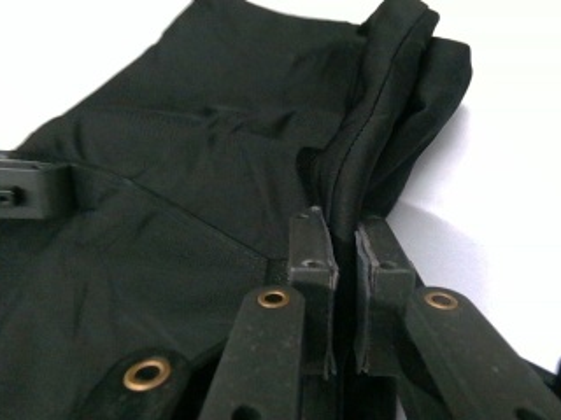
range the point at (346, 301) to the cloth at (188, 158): 4.6 inches
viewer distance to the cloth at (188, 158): 6.9 inches
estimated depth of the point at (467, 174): 4.7 inches
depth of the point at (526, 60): 5.0 inches
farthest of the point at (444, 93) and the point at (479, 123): The point at (479, 123)
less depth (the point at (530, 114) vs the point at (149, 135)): The point at (530, 114)
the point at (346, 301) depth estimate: 3.4 inches
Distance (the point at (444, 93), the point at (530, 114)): 1.6 inches
